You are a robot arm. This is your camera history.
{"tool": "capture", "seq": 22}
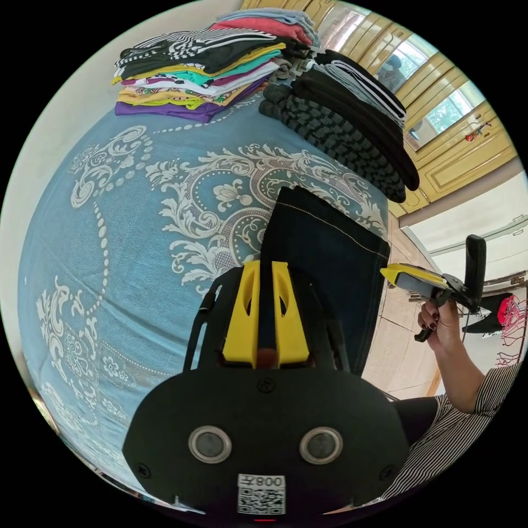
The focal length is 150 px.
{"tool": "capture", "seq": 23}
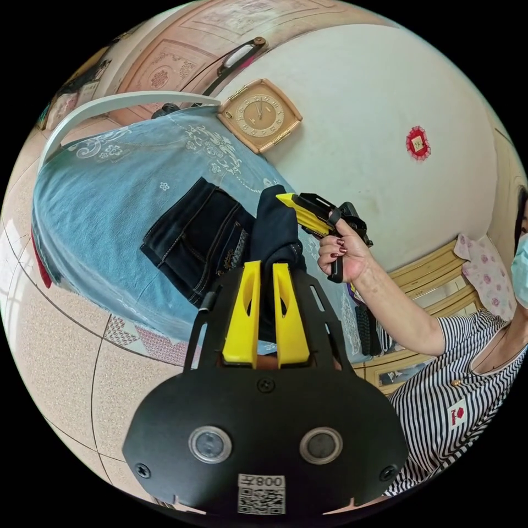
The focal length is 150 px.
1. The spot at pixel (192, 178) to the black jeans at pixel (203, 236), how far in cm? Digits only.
24.9
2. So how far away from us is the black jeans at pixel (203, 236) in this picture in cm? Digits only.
32.6
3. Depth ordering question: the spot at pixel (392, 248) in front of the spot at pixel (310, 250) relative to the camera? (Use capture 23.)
no
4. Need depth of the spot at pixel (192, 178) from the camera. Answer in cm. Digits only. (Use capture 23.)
41.0
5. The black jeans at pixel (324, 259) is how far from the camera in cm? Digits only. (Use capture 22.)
29.7
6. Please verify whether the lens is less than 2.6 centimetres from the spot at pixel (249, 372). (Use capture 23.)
no
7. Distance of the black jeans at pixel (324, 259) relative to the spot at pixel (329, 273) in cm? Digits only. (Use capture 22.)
3.1
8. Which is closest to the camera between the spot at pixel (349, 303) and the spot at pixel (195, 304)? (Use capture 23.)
spot at pixel (195, 304)
